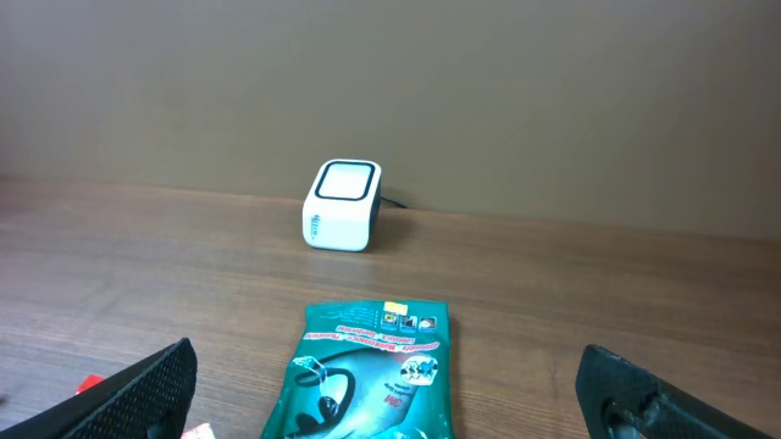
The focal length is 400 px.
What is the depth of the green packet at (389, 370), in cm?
31.6
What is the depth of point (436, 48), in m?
0.536
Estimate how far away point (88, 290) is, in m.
0.439
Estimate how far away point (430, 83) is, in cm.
55.8
